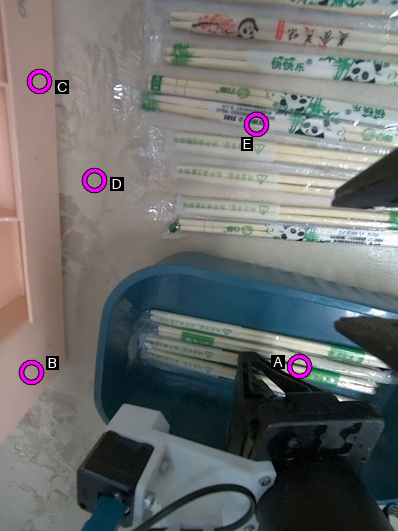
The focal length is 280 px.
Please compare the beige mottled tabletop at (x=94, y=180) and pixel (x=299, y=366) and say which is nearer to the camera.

beige mottled tabletop at (x=94, y=180)

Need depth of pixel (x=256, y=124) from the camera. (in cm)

19

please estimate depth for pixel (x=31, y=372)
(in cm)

23

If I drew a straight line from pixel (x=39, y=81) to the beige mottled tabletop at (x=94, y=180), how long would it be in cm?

7

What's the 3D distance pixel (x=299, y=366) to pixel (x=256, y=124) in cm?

20

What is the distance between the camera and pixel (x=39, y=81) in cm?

18

